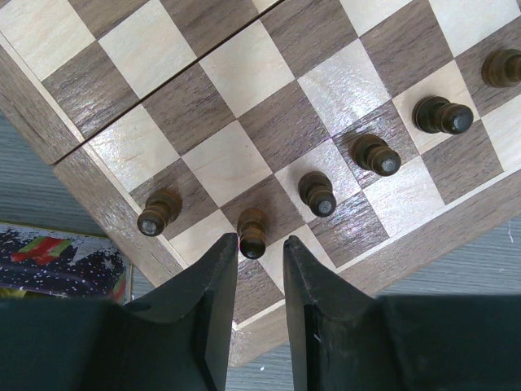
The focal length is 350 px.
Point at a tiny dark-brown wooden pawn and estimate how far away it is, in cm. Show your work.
Pixel: (251, 227)
Edge pixels: (238, 232), (266, 234)
Size in the image = √((266 − 238)² + (234 − 232)²) = 28 px
Actual size ≈ 1.2 cm
Distance from the camera = focal length × actual size ÷ size in the image = 350 × 1.2 ÷ 28 = 15.0 cm
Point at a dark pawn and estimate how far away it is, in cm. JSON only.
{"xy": [512, 68], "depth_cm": 13.7}
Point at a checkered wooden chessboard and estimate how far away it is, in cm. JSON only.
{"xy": [318, 77], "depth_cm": 14.9}
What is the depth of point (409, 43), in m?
0.146
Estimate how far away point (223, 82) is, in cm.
14.9
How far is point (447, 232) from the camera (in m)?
0.174
